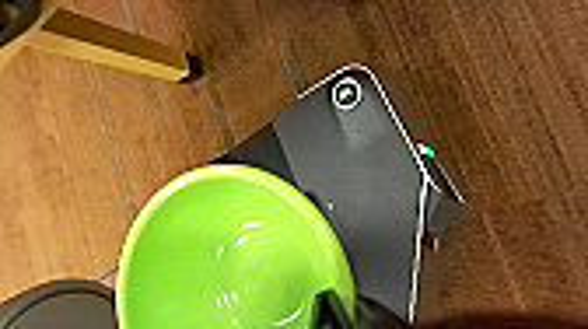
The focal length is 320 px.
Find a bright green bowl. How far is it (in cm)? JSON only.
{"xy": [232, 257], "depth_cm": 18.1}
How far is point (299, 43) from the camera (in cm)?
92.9
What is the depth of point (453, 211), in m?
0.552
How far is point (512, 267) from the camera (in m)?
0.718
